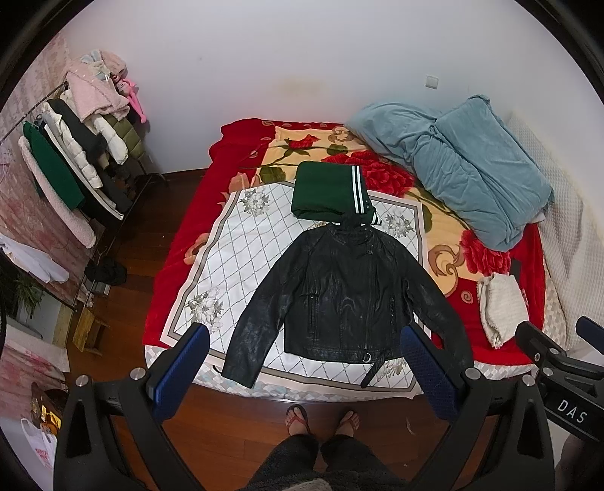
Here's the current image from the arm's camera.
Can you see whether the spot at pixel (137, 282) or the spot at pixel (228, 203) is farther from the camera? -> Measured from the camera, the farther of the spot at pixel (137, 282) and the spot at pixel (228, 203) is the spot at pixel (137, 282).
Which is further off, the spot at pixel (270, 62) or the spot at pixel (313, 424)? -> In terms of distance to the camera, between the spot at pixel (270, 62) and the spot at pixel (313, 424) the larger belongs to the spot at pixel (270, 62).
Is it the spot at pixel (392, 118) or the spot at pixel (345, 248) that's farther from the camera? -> Of the spot at pixel (392, 118) and the spot at pixel (345, 248), the one farther from the camera is the spot at pixel (392, 118).
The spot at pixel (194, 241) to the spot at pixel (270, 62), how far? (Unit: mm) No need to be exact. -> A string stretched from the spot at pixel (194, 241) to the spot at pixel (270, 62) would measure 1112mm.
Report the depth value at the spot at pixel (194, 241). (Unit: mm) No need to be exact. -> From the viewpoint of this photo, the spot at pixel (194, 241) is 842mm away.
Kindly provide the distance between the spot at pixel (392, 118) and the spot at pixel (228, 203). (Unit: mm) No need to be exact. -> The estimated distance from the spot at pixel (228, 203) to the spot at pixel (392, 118) is 887mm.
